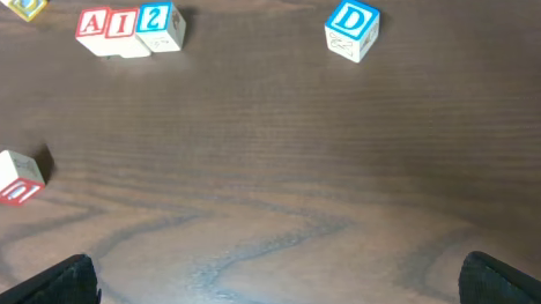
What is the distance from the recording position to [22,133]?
344 millimetres

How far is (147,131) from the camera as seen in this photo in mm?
315

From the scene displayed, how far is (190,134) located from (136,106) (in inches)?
2.36

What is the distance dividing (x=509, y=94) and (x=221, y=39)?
0.229 meters

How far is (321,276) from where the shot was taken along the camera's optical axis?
0.823 ft

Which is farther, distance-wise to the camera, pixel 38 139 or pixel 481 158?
pixel 38 139

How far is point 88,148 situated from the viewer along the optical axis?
323 mm

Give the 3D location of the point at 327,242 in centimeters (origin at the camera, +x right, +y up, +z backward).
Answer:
(3.9, -6.1, -25.7)

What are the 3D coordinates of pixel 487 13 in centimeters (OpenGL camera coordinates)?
(16.5, 10.6, -28.1)

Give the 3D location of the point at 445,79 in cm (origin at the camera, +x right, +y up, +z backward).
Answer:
(12.9, 5.4, -27.3)

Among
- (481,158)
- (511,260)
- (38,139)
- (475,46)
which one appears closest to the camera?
(511,260)

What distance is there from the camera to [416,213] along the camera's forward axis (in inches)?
9.82

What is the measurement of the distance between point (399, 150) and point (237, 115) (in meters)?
0.127

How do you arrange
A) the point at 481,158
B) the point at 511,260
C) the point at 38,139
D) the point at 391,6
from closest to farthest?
the point at 511,260 < the point at 481,158 < the point at 391,6 < the point at 38,139

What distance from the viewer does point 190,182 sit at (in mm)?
293

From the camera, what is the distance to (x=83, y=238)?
29.8 centimetres

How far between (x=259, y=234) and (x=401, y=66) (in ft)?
0.539

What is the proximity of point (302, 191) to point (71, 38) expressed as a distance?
278 millimetres

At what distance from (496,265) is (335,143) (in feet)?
0.641

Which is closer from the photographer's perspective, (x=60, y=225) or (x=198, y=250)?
(x=198, y=250)

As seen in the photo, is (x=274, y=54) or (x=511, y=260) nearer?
(x=511, y=260)

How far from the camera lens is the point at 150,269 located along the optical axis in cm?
27.8

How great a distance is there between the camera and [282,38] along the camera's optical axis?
314 millimetres
